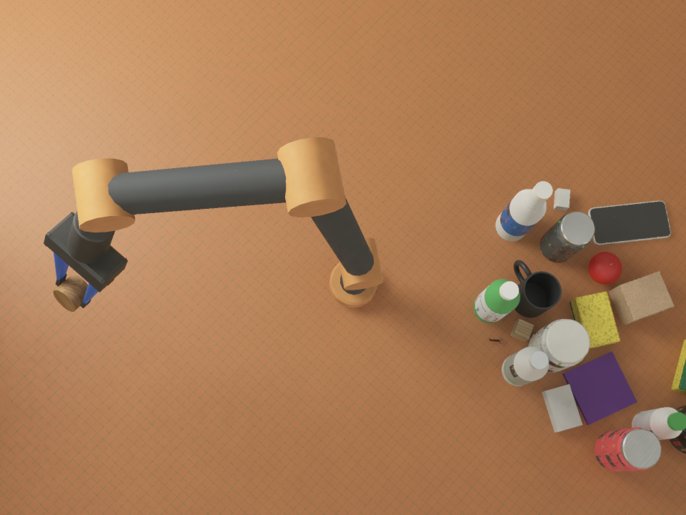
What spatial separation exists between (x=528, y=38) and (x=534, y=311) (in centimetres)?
55.7

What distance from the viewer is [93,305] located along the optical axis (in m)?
1.725

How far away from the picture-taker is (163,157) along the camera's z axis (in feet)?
5.885

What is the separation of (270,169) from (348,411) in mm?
746

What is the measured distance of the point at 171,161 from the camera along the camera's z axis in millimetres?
1793

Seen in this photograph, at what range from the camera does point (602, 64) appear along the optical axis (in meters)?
1.889

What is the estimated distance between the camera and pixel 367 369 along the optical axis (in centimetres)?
172.8

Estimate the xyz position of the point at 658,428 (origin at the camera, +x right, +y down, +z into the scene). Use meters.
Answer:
(0.532, 0.287, 1.623)

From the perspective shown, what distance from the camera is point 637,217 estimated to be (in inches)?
71.42

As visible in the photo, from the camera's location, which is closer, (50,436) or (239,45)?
(50,436)

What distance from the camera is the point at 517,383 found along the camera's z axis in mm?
1697

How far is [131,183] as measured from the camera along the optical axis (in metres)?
1.120

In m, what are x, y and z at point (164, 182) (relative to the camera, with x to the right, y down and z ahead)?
(-0.205, -0.086, 1.106)

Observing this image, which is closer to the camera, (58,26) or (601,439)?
(601,439)

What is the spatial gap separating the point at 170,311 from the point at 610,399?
31.80 inches

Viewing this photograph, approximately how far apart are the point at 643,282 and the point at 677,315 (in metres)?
0.113

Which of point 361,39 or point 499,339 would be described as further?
point 361,39

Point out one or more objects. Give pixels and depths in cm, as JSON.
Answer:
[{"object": "bottle", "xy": [523, 212], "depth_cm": 164.7}, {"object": "tile", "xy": [599, 388], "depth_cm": 173.6}]
